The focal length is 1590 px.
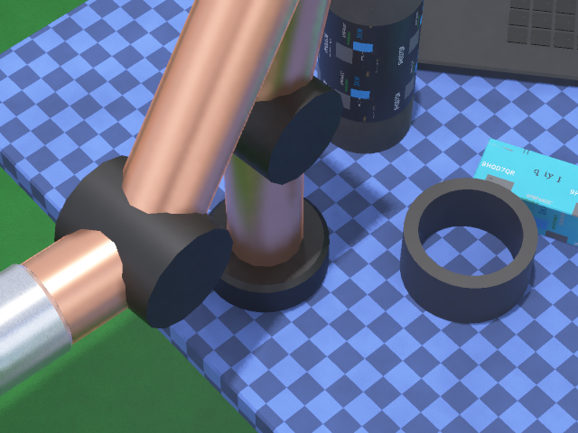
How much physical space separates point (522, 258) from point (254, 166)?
228 mm

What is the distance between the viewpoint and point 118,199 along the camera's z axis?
918mm

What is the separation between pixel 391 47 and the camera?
3.772 ft

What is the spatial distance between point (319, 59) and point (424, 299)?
0.201m

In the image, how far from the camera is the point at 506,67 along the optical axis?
1.285 meters

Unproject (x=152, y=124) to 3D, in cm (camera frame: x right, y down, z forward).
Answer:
(-7.9, -5.3, 91.3)

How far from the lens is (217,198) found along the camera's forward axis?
1.225 meters

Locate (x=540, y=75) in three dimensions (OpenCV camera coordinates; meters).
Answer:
(0.203, -0.114, 1.283)

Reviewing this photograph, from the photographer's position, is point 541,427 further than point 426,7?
No

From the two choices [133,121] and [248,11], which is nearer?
[248,11]

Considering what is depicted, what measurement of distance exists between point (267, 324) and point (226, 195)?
110mm

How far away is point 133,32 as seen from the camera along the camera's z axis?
1322 millimetres

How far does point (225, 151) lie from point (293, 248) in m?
0.240

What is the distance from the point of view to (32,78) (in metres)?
1.294

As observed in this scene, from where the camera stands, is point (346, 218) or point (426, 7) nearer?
point (346, 218)

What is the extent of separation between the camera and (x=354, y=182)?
1.234m

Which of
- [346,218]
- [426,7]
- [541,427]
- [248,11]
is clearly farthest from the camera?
[426,7]

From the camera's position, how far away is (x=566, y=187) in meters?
1.185

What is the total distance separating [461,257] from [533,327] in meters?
0.079

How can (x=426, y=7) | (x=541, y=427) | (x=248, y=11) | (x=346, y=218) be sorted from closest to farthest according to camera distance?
1. (x=248, y=11)
2. (x=541, y=427)
3. (x=346, y=218)
4. (x=426, y=7)

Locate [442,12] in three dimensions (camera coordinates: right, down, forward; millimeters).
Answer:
(128, -170, 1320)

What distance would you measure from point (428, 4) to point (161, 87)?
462 mm

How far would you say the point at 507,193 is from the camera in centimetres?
116.9
